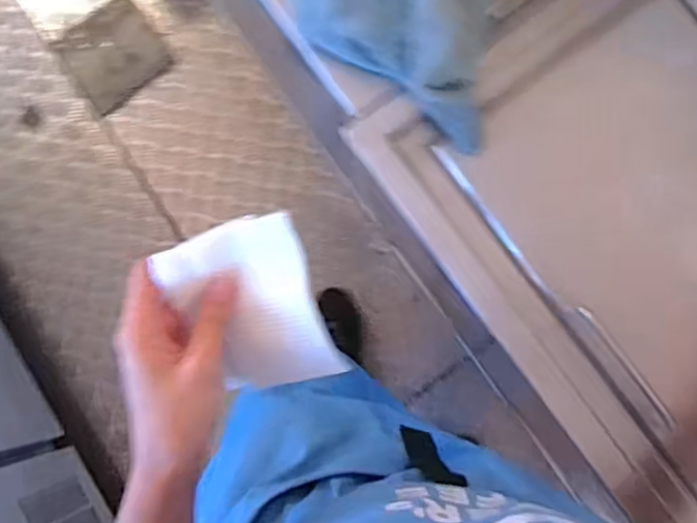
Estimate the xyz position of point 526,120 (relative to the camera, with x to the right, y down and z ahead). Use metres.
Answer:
(0.167, -0.131, 0.659)

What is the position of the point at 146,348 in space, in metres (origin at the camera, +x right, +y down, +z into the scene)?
(-0.121, 0.053, 0.420)

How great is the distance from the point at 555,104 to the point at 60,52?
4.043ft

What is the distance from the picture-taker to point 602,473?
1.897ft

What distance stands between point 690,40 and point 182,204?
3.696 feet

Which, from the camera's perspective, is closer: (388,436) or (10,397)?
(388,436)

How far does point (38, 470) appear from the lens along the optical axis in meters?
1.26

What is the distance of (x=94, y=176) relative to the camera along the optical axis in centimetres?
154.6

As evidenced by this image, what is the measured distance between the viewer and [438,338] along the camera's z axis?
4.701 ft

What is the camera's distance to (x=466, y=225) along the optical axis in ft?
2.03

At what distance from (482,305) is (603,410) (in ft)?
0.45

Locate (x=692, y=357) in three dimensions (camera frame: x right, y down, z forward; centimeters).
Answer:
(31.2, 8.7, 62.7)

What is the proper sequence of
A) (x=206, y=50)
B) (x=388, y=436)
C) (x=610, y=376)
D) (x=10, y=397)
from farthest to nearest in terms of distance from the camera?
(x=206, y=50), (x=10, y=397), (x=388, y=436), (x=610, y=376)

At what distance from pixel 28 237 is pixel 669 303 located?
4.501 feet

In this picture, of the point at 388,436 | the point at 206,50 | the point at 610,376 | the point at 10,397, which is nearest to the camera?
the point at 610,376

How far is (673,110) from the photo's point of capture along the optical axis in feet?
2.03

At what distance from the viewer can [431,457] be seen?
637mm

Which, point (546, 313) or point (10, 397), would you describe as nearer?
point (546, 313)

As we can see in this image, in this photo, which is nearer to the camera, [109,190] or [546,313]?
[546,313]

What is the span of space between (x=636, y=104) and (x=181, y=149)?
42.78 inches

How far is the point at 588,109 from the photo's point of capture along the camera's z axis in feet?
2.11

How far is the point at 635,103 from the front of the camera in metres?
0.63

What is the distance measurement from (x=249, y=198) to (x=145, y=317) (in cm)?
111.5
